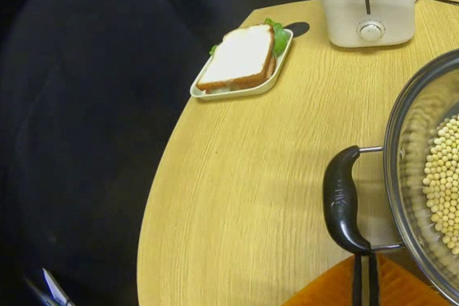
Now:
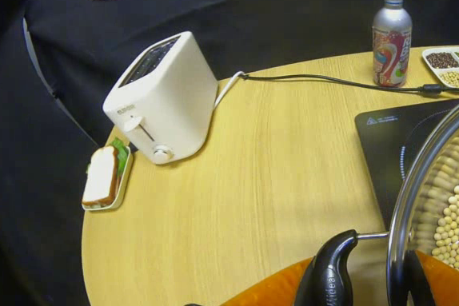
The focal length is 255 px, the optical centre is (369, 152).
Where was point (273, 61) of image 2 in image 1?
out of view
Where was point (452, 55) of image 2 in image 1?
out of view
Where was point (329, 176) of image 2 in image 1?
out of view
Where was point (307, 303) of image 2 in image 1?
on the gripper
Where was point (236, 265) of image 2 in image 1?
out of view
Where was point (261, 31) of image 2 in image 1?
out of view
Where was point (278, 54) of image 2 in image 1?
out of view
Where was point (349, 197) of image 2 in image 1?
out of view
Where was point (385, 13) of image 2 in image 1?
out of view
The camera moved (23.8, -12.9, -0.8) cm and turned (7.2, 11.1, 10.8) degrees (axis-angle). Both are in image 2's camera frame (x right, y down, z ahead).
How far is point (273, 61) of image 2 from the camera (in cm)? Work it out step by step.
Match in image 1: out of view, so can't triangulate
Depth by eye ≈ 56.4 cm
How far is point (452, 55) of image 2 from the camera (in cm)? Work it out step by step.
Match in image 1: out of view, so can't triangulate
Depth by eye ≈ 49.6 cm
